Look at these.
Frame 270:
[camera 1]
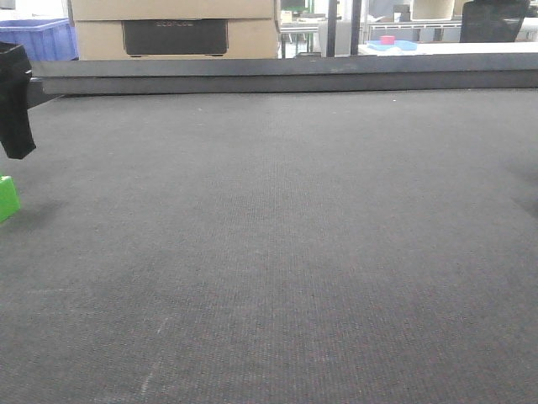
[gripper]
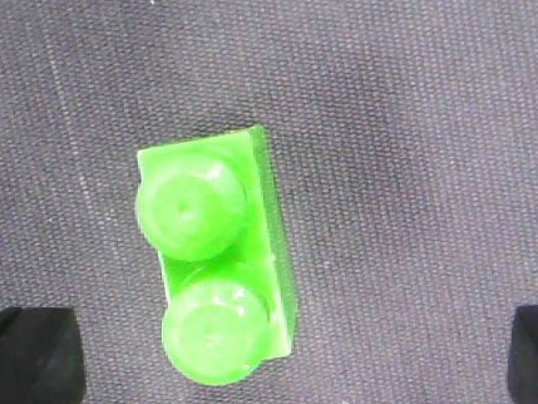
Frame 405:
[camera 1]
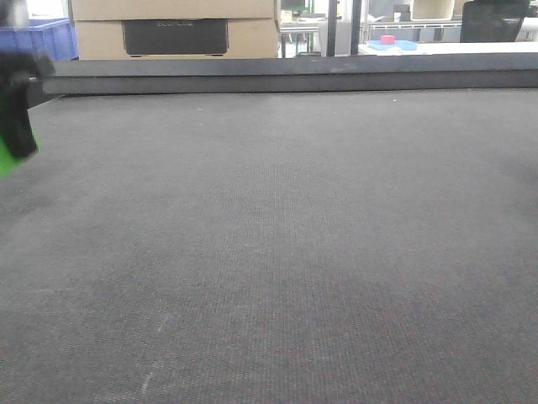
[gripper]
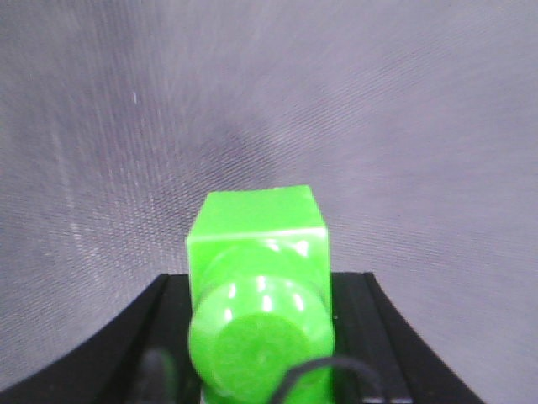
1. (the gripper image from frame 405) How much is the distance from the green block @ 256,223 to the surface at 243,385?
Around 3.3 cm.
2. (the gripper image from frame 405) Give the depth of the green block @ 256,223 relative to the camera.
Around 9.3 cm.
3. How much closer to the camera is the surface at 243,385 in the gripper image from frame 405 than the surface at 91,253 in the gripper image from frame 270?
12.5 cm.
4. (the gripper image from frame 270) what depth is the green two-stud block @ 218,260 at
Around 14.6 cm.
